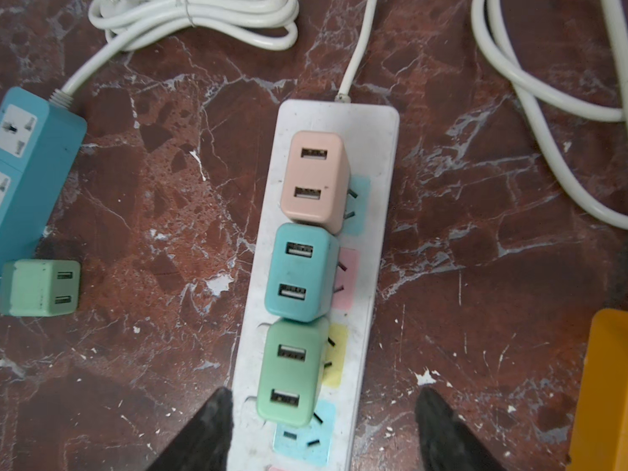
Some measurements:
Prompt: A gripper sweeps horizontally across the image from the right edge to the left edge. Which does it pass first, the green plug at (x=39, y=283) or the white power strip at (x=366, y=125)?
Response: the white power strip

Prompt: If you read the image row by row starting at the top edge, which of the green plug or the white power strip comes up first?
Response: the white power strip

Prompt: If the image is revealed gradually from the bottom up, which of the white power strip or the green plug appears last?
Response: the white power strip

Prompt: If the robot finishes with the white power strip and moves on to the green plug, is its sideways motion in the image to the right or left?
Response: left

